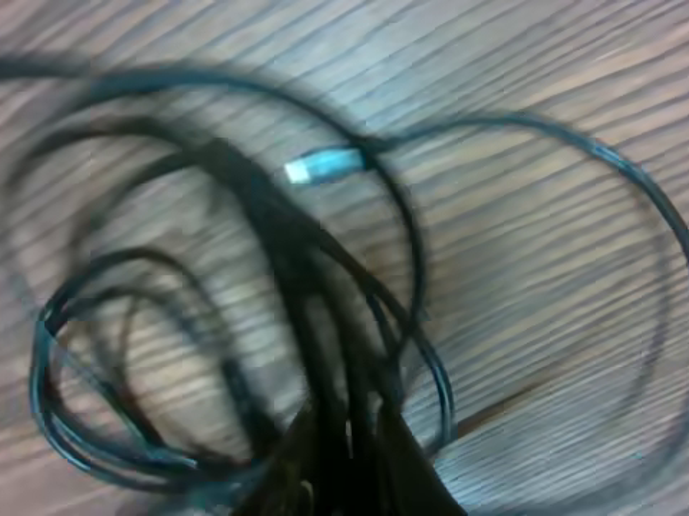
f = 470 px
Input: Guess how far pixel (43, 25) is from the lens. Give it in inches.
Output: Around 7.3 in.
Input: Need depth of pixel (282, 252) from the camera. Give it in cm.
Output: Around 18.9 cm.
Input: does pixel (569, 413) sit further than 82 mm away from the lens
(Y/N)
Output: Y.
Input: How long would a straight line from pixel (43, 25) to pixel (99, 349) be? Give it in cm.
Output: Around 13.2 cm.
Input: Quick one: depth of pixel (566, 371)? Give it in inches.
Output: Around 7.4 in.
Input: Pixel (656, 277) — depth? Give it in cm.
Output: Around 18.2 cm.
